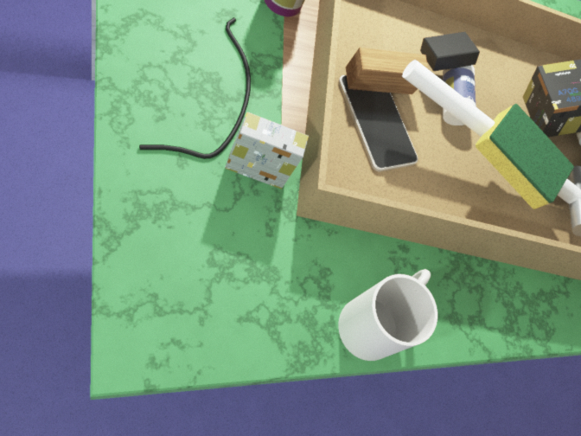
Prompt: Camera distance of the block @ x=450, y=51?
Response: 78cm

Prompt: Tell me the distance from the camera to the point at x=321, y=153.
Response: 64cm

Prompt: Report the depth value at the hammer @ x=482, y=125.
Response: 72cm

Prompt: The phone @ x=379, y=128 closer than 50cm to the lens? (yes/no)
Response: No

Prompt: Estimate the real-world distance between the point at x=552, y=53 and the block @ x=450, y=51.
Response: 27cm

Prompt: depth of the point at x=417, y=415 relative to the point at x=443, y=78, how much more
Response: 60cm

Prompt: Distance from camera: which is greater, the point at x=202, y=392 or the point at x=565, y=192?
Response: The point at x=202, y=392

